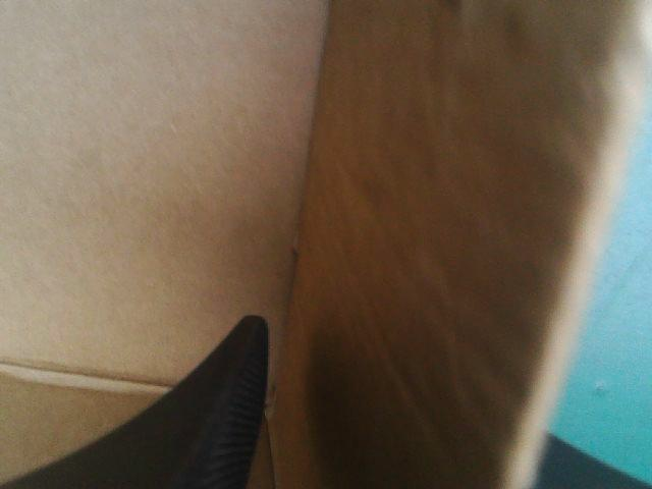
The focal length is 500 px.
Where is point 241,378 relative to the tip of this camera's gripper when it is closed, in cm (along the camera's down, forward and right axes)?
(-0.3, -3.0, -1.6)

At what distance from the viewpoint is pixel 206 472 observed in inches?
2.65

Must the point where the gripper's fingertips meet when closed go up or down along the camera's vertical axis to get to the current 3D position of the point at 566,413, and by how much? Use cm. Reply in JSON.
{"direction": "down", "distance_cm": 3.9}

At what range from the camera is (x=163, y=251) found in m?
0.16

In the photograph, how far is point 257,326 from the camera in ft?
0.36

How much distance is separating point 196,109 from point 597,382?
6.66 inches

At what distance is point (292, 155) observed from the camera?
0.512ft

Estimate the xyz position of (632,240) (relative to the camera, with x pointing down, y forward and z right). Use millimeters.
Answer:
(7, 174, 105)

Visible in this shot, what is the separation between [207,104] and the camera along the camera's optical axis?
15.2cm

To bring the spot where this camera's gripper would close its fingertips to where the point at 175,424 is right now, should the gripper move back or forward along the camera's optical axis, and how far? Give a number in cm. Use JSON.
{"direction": "back", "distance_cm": 4.8}

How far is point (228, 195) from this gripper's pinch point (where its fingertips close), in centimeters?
6.2

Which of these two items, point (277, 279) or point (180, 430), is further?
point (277, 279)

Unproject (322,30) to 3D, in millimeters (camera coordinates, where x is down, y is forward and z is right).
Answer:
(-56, 149, -1)

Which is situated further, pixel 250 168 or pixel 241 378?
pixel 250 168

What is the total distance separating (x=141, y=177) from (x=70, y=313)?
5.1 cm

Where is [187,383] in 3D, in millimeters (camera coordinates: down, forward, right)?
(28, 87, -24)

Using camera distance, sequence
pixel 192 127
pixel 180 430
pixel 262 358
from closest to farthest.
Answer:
pixel 180 430 < pixel 262 358 < pixel 192 127

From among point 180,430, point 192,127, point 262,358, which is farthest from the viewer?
point 192,127

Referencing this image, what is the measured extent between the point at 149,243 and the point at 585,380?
161mm

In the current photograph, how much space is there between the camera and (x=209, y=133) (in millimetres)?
154

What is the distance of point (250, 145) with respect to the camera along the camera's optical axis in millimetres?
155

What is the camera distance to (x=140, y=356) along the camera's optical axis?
0.17 meters

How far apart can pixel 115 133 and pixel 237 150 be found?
37mm

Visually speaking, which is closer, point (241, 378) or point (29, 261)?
point (241, 378)

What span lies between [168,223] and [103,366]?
55mm

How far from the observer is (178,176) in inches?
6.15
